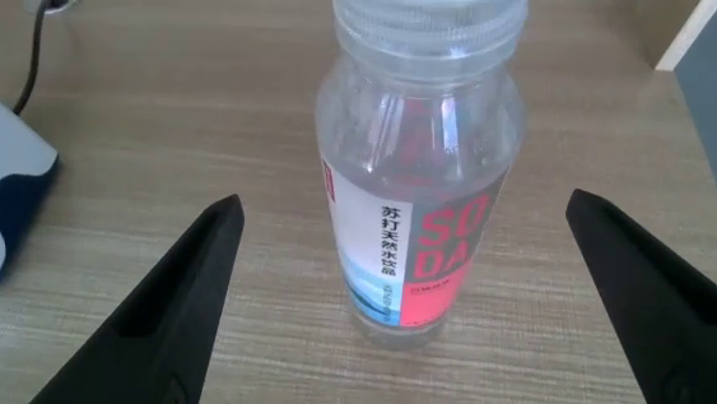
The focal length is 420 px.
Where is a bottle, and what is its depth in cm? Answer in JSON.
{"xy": [420, 110], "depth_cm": 8.9}
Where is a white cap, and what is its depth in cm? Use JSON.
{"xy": [429, 40], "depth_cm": 7.7}
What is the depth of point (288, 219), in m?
0.273
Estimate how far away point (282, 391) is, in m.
0.216
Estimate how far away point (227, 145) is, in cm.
31.0
